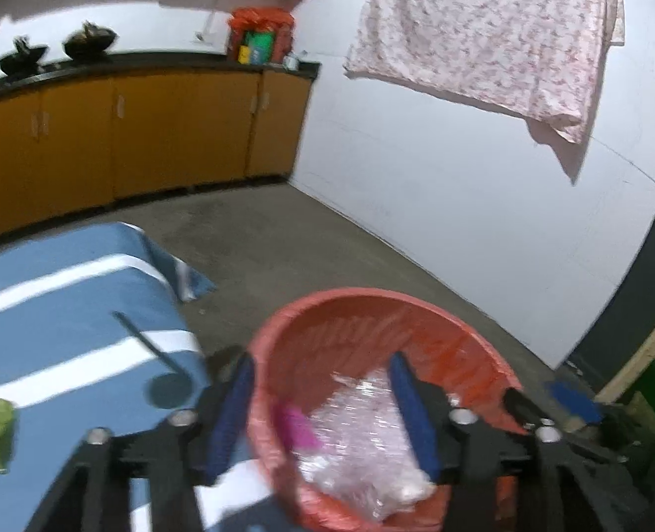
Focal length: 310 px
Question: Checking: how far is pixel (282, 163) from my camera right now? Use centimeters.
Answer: about 185 cm

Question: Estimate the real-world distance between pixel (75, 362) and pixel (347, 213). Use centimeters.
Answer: about 163 cm

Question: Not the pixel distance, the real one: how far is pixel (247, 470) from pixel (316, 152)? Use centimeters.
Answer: about 181 cm

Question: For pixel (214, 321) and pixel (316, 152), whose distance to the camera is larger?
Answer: pixel (316, 152)

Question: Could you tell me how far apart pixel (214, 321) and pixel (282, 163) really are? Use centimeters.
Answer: about 127 cm

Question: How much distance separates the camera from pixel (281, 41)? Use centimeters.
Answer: about 157 cm

